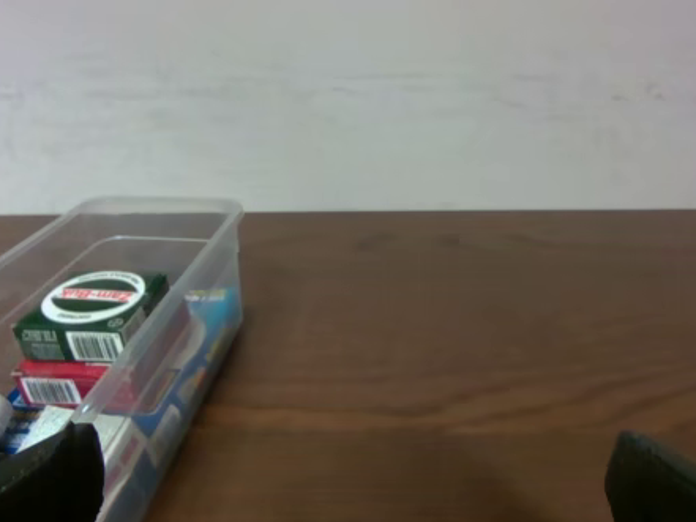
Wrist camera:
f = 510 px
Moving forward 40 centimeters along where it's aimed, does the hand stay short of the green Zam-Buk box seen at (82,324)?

no

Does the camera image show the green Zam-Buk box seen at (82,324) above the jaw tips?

yes

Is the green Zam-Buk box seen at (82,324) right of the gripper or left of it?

left

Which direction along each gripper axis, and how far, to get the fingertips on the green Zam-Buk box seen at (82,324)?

14.4 centimeters left; 6.1 centimeters down; 16.3 centimeters forward

